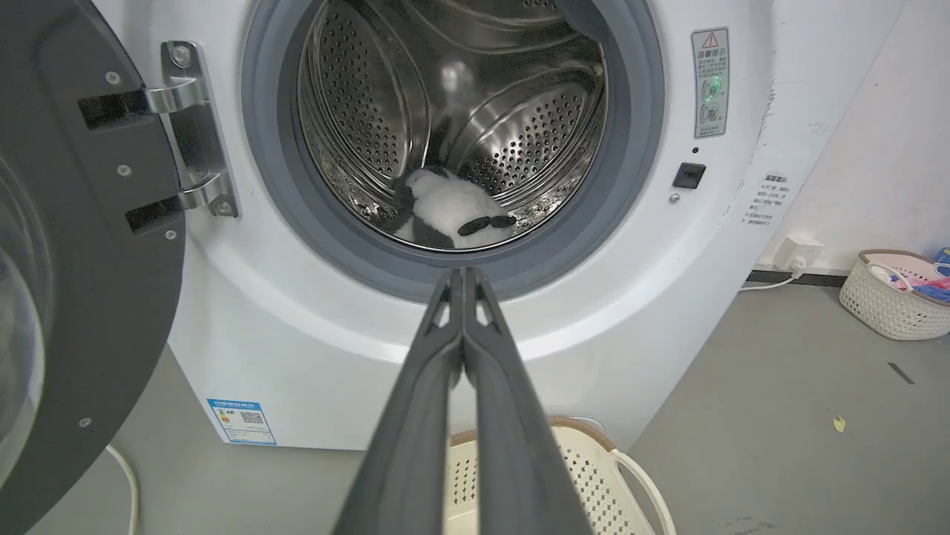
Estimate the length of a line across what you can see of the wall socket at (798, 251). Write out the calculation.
Real span ≈ 10.3 cm
Opposite edges: (787, 270), (808, 237)
Span in the image = √((808 − 787)² + (270 − 237)²) = 39 px
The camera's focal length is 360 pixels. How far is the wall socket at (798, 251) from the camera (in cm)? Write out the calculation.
Depth = focal length × real span / span in the image = 360 × 10.3 / 39 = 95.1 cm
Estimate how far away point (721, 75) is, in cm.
26.7
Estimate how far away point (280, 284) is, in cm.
37.9
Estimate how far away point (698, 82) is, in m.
0.271
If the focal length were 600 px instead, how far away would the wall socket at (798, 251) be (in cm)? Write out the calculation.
Depth = focal length × real span / span in the image = 600 × 10.3 / 39 = 158.5 cm
